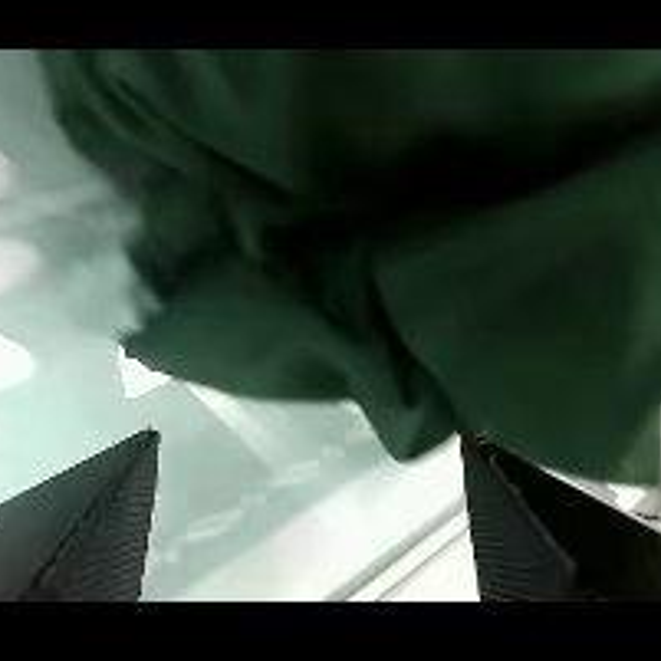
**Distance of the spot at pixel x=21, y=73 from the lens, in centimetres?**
16.2cm from the camera.

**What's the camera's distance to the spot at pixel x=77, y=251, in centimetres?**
I'd say 18.4cm.

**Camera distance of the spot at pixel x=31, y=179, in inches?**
I'd estimate 6.7in.

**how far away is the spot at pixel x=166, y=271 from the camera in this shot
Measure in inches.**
About 7.9in.

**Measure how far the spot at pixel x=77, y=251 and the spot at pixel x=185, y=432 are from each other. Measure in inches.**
2.6in or so.

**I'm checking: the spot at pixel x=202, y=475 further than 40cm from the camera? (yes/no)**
No

